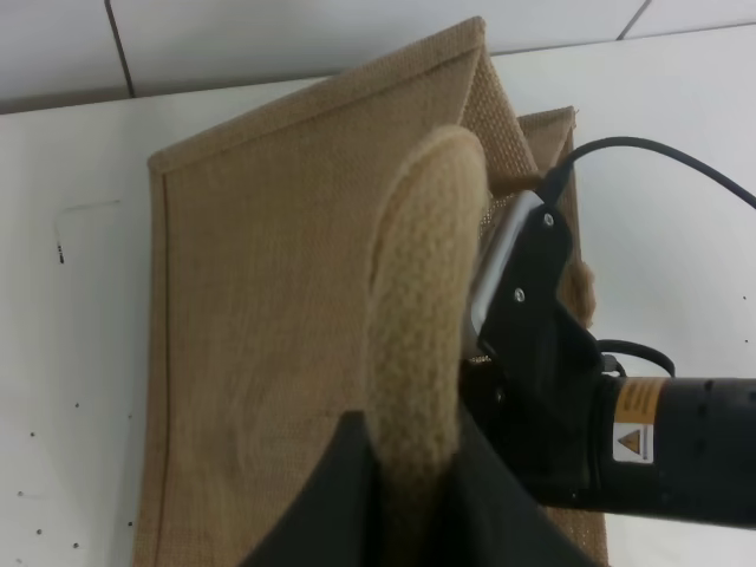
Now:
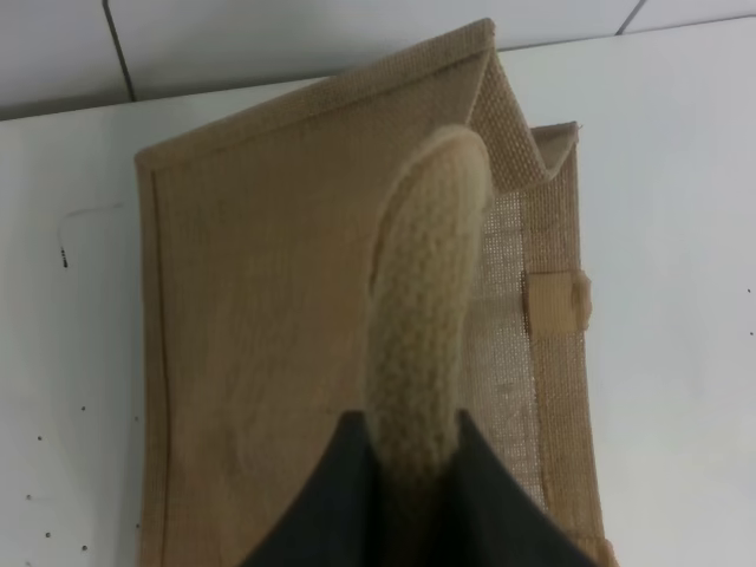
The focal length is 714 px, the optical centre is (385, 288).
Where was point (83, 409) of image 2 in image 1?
[77, 405]
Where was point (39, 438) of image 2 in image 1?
[32, 435]
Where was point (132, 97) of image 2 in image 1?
[132, 93]
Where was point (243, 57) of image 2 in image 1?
[245, 55]
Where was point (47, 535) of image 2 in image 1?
[39, 532]
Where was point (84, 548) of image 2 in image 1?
[75, 546]
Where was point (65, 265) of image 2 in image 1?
[62, 261]
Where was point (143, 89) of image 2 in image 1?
[143, 85]
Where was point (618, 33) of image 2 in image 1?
[619, 38]
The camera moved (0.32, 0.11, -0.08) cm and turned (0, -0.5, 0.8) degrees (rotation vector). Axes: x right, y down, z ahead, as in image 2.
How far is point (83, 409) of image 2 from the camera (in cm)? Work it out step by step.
Match in image 1: (77, 405)
Lens distortion: small
Corrected for the turn = (77, 405) rotated by (0, 0.5, -0.8) degrees = (86, 409)
Shift in x = 86 − 83 = 3 px, too small to triangulate
Estimated depth ≈ 46.5 cm
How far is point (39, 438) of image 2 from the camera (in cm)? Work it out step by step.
Match in image 1: (32, 435)
Lens distortion: small
Corrected for the turn = (32, 435) rotated by (0, 0.5, -0.8) degrees = (42, 439)
Shift in x = 42 − 39 = 3 px, too small to triangulate
Estimated depth ≈ 45.9 cm
